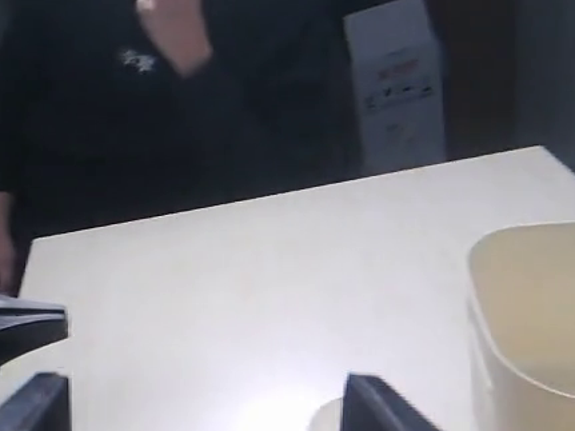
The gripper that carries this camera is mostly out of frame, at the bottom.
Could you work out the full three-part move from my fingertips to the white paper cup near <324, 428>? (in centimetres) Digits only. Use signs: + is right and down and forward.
8.8, 22.7, 30.8
